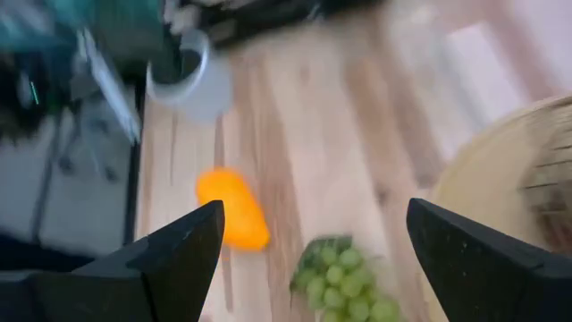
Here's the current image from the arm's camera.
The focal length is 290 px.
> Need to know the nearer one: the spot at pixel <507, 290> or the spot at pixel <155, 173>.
The spot at pixel <507, 290>.
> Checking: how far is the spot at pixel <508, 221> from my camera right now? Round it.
28 cm.
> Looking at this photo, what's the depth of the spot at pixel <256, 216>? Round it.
34 cm.
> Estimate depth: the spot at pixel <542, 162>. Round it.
29 cm.
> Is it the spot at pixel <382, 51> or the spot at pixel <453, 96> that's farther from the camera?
The spot at pixel <382, 51>.
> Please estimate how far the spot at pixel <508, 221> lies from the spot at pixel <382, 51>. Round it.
26 cm.
